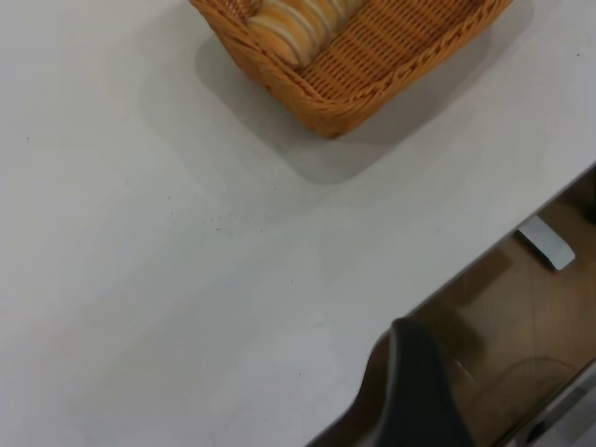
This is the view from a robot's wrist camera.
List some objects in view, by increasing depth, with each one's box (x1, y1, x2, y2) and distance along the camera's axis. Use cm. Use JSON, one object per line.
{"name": "striped bread loaf", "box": [248, 0, 363, 68], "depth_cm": 48.3}
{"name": "brown wicker basket", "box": [190, 0, 512, 138], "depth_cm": 52.8}

